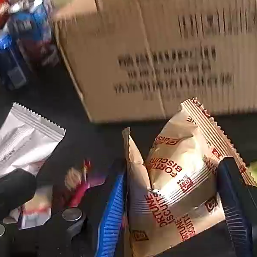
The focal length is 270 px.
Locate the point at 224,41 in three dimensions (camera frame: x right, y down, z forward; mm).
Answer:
(92, -84, 237)

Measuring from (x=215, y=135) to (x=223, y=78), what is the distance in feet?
0.53

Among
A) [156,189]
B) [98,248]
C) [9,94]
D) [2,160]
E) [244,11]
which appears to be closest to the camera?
[98,248]

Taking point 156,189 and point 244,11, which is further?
point 244,11

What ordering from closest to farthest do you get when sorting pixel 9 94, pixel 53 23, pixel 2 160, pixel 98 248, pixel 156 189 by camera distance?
pixel 98 248, pixel 156 189, pixel 2 160, pixel 53 23, pixel 9 94

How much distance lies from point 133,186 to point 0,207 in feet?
0.21

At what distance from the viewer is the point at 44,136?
0.477 feet

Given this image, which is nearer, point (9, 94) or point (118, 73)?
point (118, 73)

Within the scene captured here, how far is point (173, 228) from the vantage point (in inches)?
4.61

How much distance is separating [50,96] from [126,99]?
190mm

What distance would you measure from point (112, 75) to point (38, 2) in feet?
0.93

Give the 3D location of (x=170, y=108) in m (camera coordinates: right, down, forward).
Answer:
(0.050, -0.024, 0.314)

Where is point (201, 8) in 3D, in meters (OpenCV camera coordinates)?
(0.065, -0.109, 0.218)

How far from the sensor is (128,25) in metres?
0.25

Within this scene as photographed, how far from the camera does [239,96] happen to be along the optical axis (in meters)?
0.28

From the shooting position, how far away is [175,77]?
280mm

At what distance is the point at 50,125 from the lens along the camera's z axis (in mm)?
149

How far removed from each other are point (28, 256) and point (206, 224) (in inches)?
3.34

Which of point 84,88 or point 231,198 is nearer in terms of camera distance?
point 231,198

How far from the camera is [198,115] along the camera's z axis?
0.13 m

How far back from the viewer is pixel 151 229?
115 mm

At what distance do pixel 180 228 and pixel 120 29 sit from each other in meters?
0.20

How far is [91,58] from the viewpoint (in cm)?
28.3
